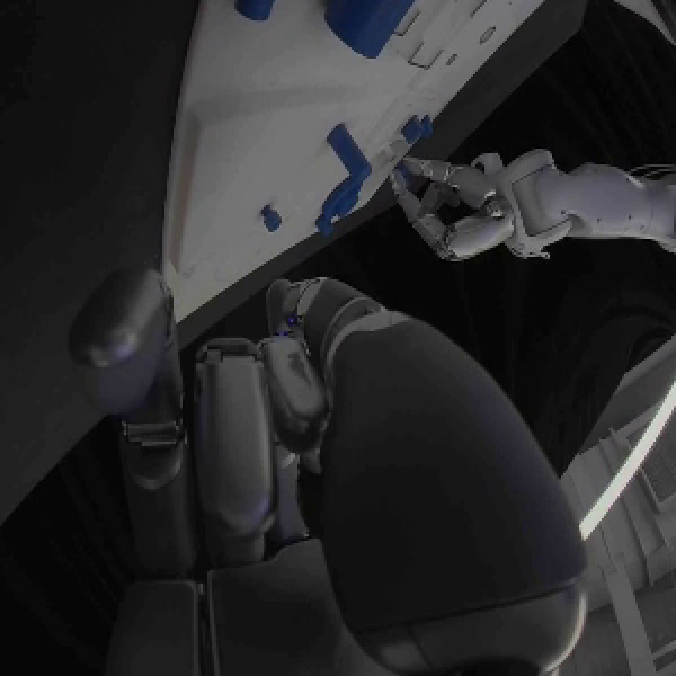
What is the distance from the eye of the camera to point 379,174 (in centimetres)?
40.8

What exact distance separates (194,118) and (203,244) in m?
0.082

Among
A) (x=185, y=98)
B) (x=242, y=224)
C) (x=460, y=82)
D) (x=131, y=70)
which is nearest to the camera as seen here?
(x=131, y=70)

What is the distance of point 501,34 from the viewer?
0.244 m

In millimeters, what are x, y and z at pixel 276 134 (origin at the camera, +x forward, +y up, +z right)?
(158, 93, -36)

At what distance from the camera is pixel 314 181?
26.1 centimetres

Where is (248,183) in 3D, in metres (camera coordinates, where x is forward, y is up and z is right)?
(0.178, 0.077, -0.056)

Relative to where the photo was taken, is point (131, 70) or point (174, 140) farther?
point (174, 140)

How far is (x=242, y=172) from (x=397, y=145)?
0.262 m

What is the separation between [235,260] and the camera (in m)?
0.288

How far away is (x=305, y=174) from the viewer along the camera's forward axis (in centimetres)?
23.0

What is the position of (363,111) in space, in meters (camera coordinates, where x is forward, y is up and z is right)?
(0.224, 0.149, 0.019)

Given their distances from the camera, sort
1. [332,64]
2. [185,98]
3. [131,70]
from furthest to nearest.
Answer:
[332,64] > [185,98] > [131,70]

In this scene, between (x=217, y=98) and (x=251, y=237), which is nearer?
(x=217, y=98)

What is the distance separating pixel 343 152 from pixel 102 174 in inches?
6.05

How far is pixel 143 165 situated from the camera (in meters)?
0.120

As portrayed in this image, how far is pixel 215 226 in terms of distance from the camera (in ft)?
0.599

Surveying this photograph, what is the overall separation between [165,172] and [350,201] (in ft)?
0.844

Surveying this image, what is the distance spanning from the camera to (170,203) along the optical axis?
0.150 meters

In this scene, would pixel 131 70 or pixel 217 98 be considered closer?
pixel 131 70

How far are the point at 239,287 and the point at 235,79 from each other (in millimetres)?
270

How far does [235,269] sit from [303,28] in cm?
21.6

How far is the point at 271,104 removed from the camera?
5.60 inches
